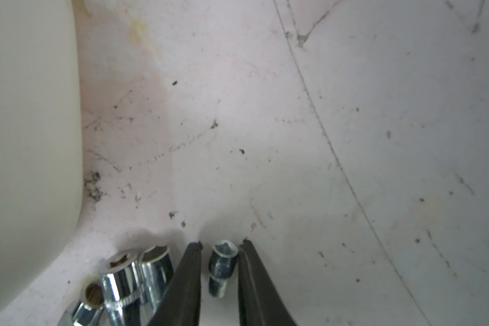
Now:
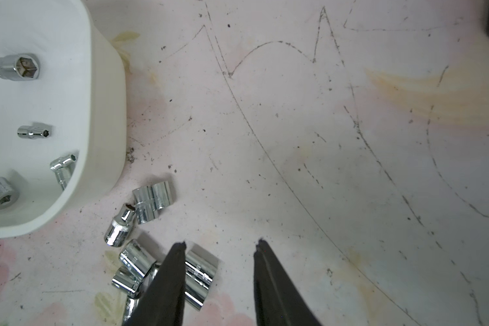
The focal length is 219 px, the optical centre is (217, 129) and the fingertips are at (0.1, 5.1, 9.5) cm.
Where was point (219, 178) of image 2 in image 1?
[267, 244]
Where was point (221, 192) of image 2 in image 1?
[269, 269]
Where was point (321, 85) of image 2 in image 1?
[482, 83]
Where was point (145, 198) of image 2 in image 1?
[123, 294]
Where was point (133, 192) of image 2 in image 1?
[101, 274]
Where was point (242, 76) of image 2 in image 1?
[326, 46]
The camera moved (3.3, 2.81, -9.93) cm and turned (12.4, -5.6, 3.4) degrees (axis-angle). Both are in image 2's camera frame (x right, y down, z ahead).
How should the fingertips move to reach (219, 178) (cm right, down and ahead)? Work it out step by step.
Same point in image 1: (267, 244)
Lens distortion: small
With the camera's turn undone = (267, 244) rotated by (-12.4, 5.6, -3.4) degrees = (310, 314)
Parallax in y = 314 - 178 = 136 px
Pixels from centre = 314 - 129 = 185 px
Depth = (focal length * move down - pixels from centre * move ahead) / parallax = (219 * 2.81 - 185 * (-9.93)) / 136 = (615.39 - (-1837.05)) / 136 = 2452.44 / 136 = 18.0 cm
Right of the camera ~ 0.2 cm
Down from the camera ~ 3.8 cm
From the fingertips = (right, down, depth) - fingertips = (0.2, 3.8, 18.0) - (0.1, 5.1, 9.5) = (0.1, -1.3, 8.5) cm
If I closed now, would that point be between the fingertips? no
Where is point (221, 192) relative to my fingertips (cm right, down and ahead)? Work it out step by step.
Same point in image 1: (269, 269)
Lens distortion: small
With the camera's turn undone = (269, 269) rotated by (-12.4, 5.6, -3.4) degrees = (317, 350)
Parallax in y = 350 - 192 = 158 px
Pixels from centre = 350 - 129 = 221 px
Depth = (focal length * move down - pixels from centre * move ahead) / parallax = (219 * 2.81 - 221 * (-9.93)) / 158 = (615.39 - (-2194.53)) / 158 = 2809.92 / 158 = 17.8 cm
Right of the camera ~ 0.3 cm
Down from the camera ~ 4.8 cm
From the fingertips = (right, down, depth) - fingertips = (0.3, 4.8, 17.8) - (0.1, 5.1, 9.5) = (0.2, -0.3, 8.3) cm
If I closed now, would that point be between the fingertips? no
